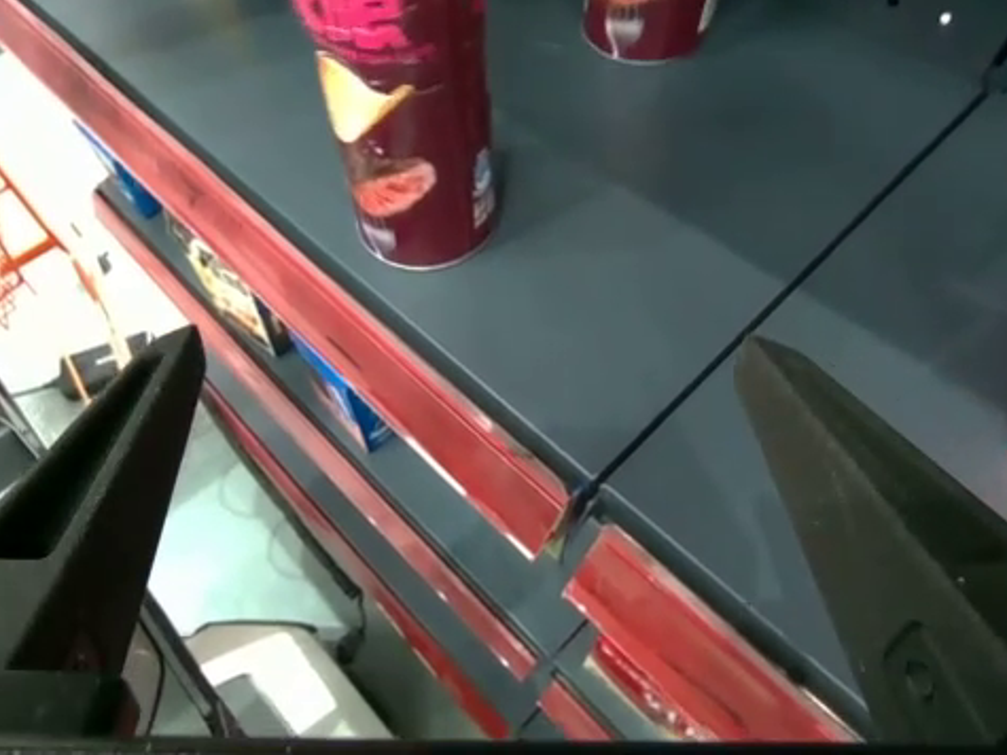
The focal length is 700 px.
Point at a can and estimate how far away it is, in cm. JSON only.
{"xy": [397, 37], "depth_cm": 23.0}
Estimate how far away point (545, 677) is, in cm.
63.2
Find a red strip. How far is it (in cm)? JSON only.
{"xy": [509, 486], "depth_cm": 27.9}
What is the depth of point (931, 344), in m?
0.28
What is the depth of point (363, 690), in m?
1.07
